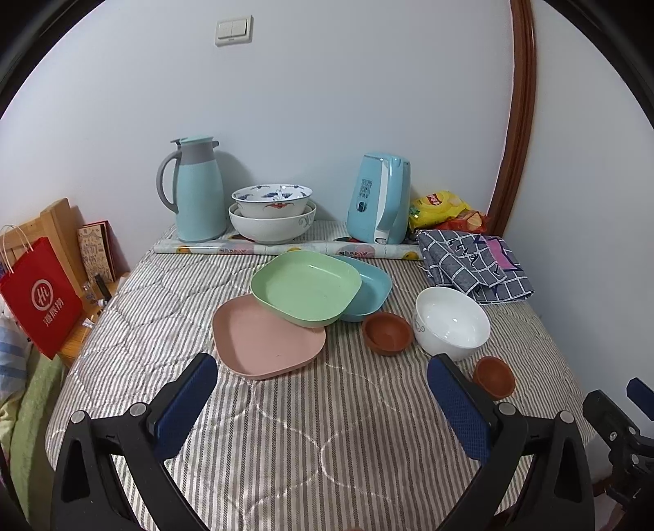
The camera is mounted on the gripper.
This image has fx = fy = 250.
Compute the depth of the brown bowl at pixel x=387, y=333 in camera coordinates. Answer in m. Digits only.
0.35
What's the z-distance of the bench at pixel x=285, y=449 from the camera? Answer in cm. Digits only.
22
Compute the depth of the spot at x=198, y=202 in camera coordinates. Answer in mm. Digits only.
482
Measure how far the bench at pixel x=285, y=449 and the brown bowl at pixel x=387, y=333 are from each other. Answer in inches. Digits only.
8
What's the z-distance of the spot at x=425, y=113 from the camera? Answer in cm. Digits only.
51
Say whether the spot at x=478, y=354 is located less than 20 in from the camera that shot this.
yes
